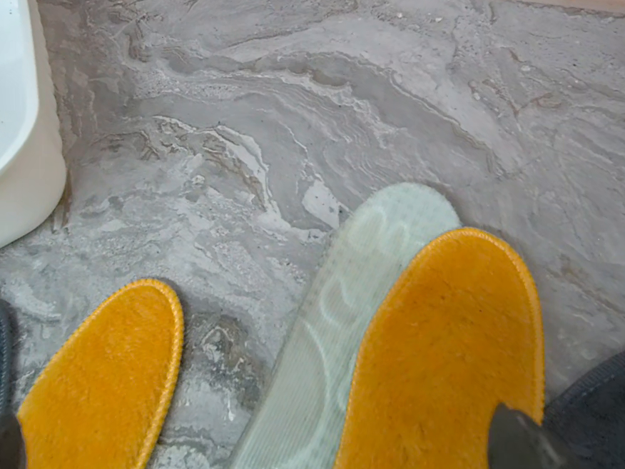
**Question:** how far the point at [157, 11] from the point at [482, 252]
(Unit: inches) A rough figure will do.
**Answer:** Roughly 14 in

**Question:** does the point at [482, 252] sit closer to the lens than the point at [289, 57] does
Yes or no?
**Answer:** Yes

**Question:** Which of the point at [157, 11] or the point at [233, 360] is the shorter distance from the camera?
**Answer:** The point at [233, 360]

